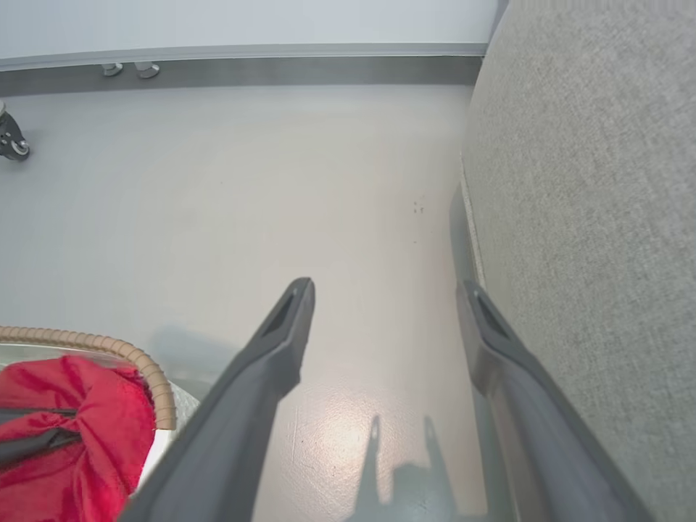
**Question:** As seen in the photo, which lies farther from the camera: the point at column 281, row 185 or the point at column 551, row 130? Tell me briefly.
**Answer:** The point at column 281, row 185 is further.

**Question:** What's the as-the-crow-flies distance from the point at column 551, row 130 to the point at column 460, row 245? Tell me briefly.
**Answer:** Straight line: 27.4 centimetres.

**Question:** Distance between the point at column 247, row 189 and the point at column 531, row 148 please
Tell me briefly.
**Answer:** Just about 41.0 centimetres.

